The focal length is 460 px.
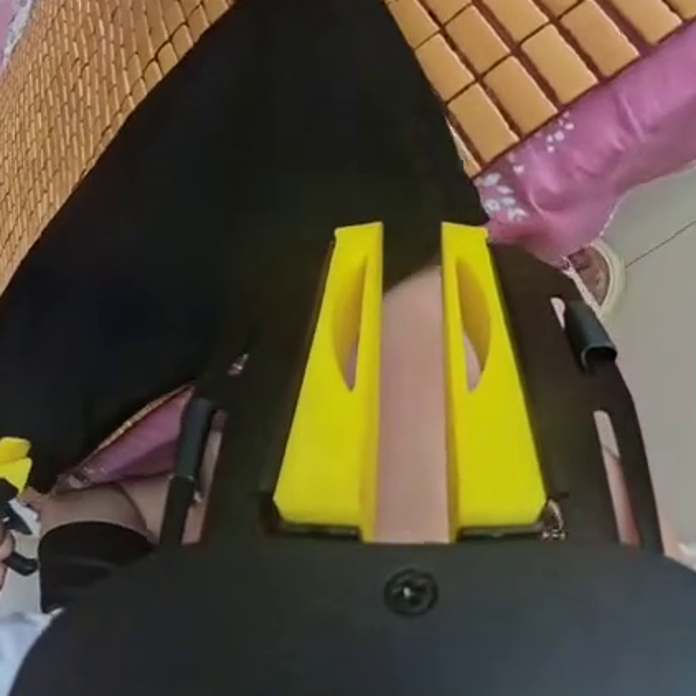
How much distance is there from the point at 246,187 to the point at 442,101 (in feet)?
0.467

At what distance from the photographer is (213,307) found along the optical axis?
1.084 ft

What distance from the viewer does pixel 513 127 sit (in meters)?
0.186

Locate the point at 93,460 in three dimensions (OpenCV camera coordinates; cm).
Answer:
(-32.1, 15.5, 54.9)

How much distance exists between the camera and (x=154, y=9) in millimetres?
345

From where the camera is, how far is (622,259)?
0.558 metres

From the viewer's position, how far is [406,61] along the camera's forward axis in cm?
20.7

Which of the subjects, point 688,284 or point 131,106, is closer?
point 131,106

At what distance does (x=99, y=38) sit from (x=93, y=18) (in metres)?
0.056

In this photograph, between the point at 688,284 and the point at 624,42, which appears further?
the point at 688,284

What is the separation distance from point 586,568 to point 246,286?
0.286 m

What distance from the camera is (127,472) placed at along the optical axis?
58.0 cm

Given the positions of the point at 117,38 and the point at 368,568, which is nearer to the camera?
the point at 368,568

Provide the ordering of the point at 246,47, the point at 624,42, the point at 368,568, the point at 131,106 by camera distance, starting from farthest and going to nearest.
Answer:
the point at 131,106 → the point at 246,47 → the point at 624,42 → the point at 368,568

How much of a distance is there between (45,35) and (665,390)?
3.594 ft

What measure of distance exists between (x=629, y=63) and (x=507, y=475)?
187mm

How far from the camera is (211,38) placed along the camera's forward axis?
0.286m

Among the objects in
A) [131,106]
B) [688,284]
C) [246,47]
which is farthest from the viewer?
[688,284]

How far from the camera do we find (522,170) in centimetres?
20.6

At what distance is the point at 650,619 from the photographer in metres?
0.044

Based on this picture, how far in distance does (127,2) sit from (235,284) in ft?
1.195

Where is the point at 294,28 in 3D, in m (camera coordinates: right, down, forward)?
(-0.040, -0.196, 0.243)

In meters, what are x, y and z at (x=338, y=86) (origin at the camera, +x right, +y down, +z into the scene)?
(-0.008, -0.146, 0.233)
